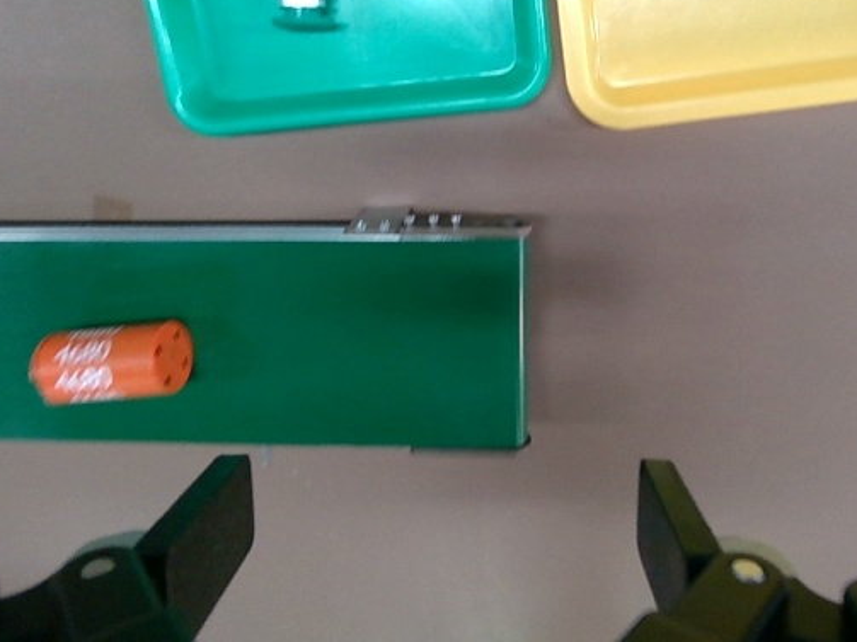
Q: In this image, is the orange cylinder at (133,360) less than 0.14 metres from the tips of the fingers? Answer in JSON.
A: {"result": false}
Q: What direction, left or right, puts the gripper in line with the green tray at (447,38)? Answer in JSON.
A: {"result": "left"}
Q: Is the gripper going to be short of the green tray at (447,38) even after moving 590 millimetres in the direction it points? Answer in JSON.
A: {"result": false}
